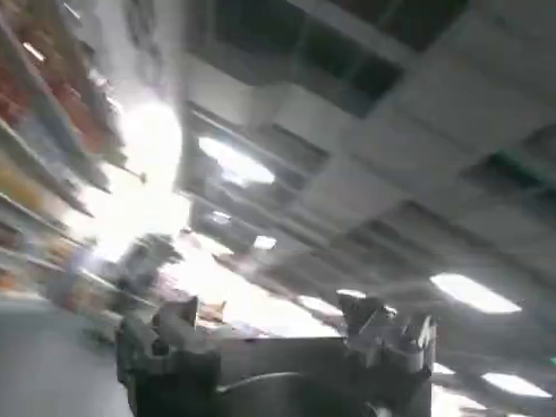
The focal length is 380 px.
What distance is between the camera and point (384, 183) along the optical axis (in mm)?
4283

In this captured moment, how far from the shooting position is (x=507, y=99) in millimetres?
2703

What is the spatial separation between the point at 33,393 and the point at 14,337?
34.65 inches

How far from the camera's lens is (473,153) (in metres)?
3.254

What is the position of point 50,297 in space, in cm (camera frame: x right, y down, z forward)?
(-263.3, 102.5, 413.4)

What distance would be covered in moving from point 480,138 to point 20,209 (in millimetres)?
3610

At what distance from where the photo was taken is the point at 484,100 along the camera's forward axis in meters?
2.806

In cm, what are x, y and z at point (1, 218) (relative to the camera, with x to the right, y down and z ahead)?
(-215.4, 7.4, 276.8)

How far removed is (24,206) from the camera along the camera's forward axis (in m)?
2.763

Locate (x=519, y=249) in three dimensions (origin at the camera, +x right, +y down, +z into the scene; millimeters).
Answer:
(2948, 507, 4740)

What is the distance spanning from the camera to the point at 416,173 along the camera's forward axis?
3.867 meters

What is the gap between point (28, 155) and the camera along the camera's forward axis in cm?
233.4

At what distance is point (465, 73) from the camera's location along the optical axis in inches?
106.90

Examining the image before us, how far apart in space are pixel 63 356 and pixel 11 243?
3.410 ft

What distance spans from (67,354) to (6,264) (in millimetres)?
1010

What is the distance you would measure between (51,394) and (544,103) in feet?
11.596

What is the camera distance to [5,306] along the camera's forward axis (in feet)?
10.176

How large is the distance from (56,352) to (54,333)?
23.46 inches
